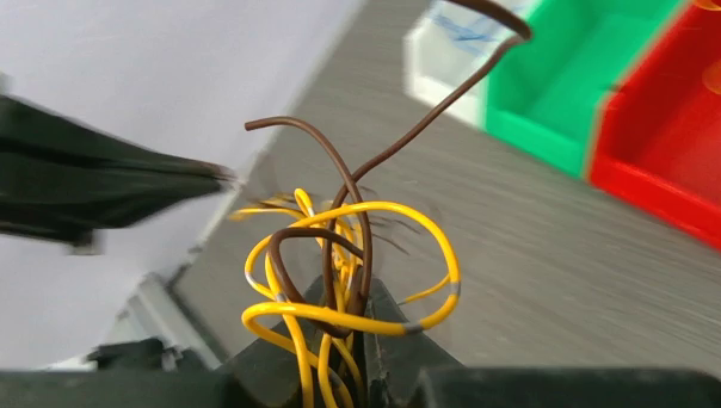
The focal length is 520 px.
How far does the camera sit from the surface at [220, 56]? Approximately 31.2 inches
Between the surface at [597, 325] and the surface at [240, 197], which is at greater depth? The surface at [240, 197]
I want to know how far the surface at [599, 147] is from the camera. Approximately 15.3 inches
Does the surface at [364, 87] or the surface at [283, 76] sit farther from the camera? The surface at [283, 76]
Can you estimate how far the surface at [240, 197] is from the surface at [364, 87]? Approximately 9.6 inches
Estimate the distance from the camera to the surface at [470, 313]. Approximately 17.9 inches
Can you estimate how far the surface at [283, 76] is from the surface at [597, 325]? Approximately 25.6 inches
